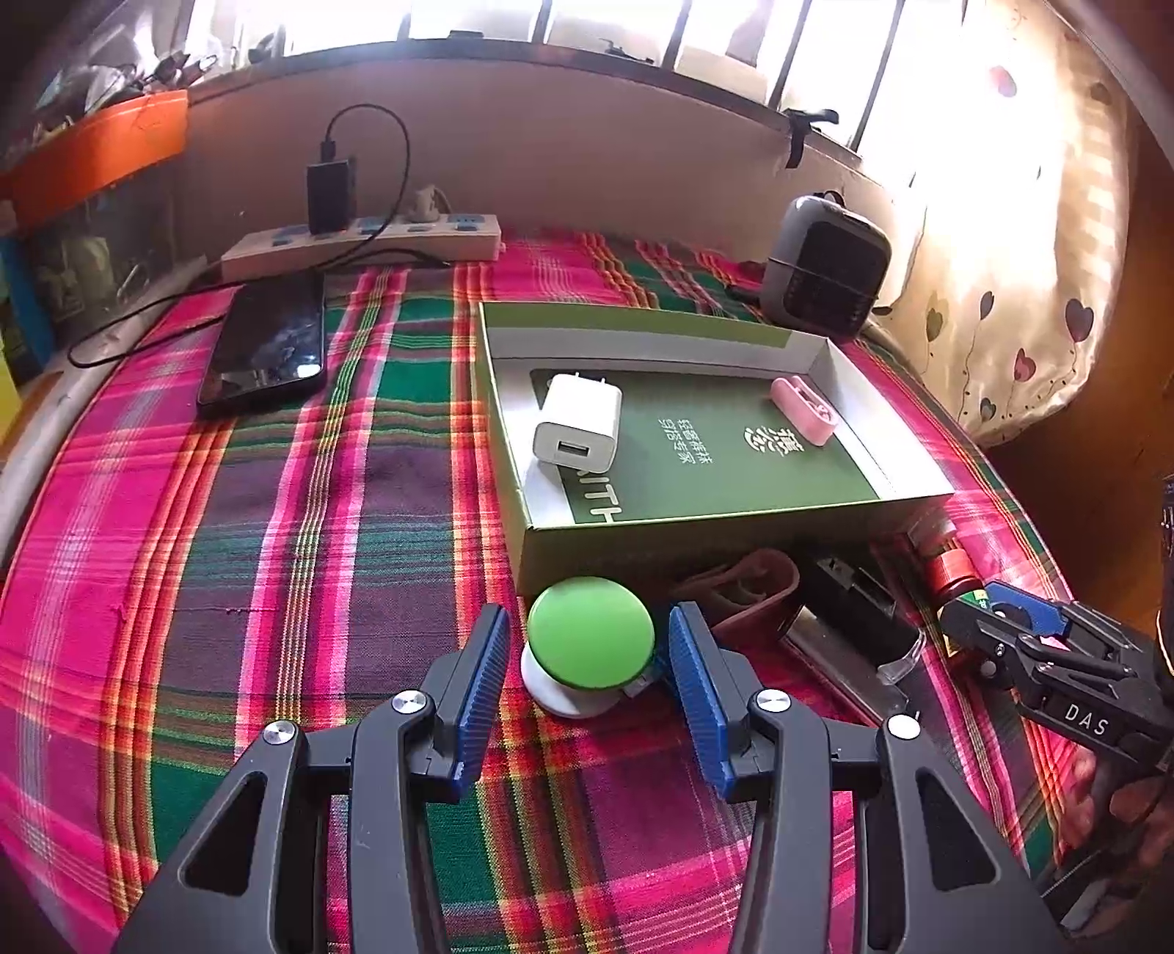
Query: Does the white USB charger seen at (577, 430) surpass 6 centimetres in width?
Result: no
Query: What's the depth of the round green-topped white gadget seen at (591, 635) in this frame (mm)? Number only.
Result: 112
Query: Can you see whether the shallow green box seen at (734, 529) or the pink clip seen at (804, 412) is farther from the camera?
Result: pink clip
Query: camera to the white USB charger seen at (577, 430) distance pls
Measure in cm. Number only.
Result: 17.6
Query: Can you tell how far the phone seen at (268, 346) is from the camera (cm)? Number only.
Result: 19.9
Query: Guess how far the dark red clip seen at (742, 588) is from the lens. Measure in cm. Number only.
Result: 15.4
